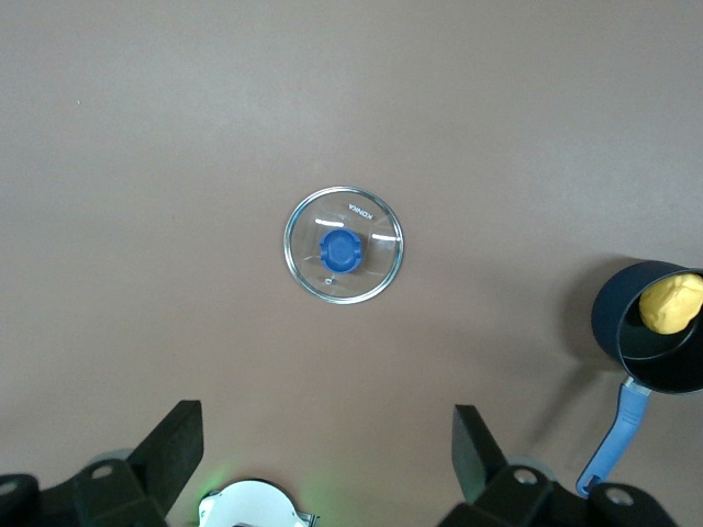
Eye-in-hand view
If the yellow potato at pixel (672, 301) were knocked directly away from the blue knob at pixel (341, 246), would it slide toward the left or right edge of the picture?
Right.

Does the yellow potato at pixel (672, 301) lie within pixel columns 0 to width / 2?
No.

